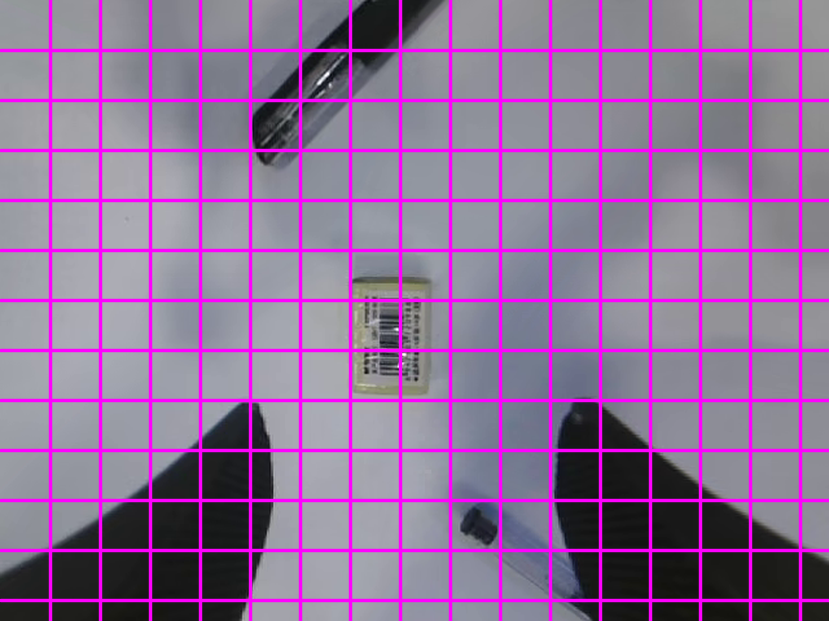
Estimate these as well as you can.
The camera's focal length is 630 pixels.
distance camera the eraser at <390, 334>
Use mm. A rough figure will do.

roughly 174 millimetres

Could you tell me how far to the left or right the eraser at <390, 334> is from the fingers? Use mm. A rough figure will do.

5 millimetres to the left

